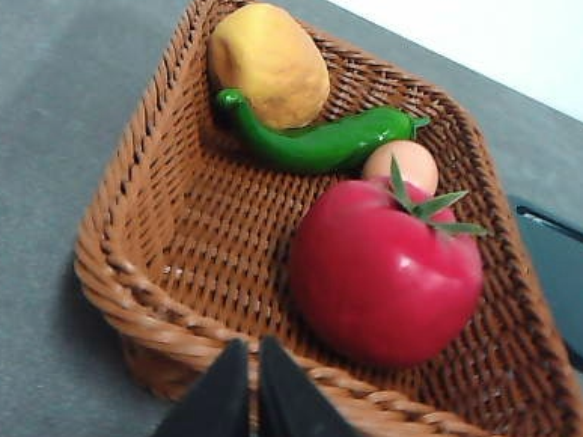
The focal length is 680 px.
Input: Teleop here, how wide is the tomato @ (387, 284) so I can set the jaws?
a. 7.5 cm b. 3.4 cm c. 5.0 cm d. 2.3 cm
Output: a
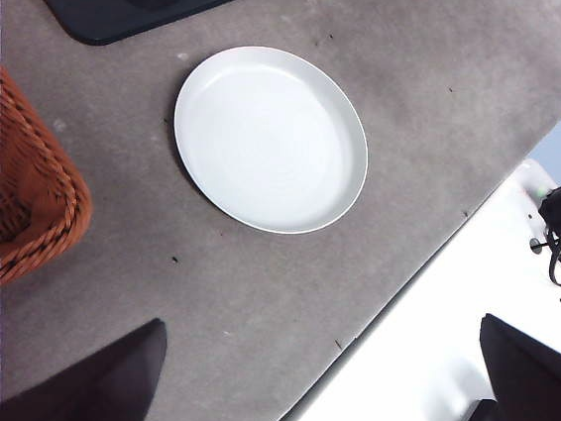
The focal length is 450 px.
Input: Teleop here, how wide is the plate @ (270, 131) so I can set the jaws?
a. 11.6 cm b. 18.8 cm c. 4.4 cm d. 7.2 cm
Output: b
